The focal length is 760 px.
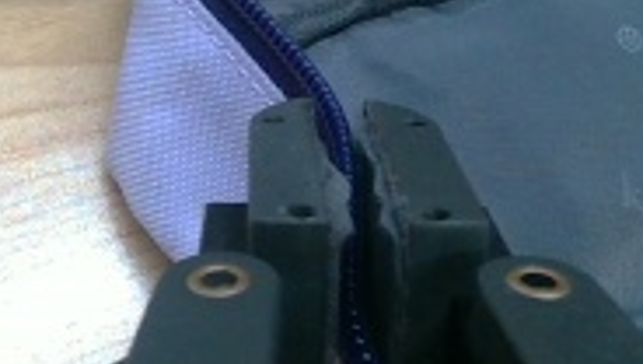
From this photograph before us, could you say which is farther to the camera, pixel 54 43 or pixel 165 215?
pixel 54 43

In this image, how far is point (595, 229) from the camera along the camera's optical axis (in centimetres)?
15.0

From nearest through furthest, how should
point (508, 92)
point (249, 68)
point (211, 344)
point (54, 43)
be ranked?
point (211, 344), point (249, 68), point (54, 43), point (508, 92)

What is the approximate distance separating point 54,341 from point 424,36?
95mm

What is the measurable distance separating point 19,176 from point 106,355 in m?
0.034

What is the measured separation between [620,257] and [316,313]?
0.088m

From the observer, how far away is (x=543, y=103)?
0.162m

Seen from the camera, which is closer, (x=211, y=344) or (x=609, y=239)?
(x=211, y=344)

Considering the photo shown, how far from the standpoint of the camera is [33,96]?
0.436ft

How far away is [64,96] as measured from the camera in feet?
0.442

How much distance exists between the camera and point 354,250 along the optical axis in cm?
8.8

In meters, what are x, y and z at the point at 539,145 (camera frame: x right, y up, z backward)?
(0.044, 0.007, -0.156)

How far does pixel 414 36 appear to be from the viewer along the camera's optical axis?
0.159 metres

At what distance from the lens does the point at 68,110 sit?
13.4cm

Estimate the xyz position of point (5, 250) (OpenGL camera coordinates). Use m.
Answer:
(-0.051, -0.011, -0.120)

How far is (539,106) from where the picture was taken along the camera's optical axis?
16.1 cm
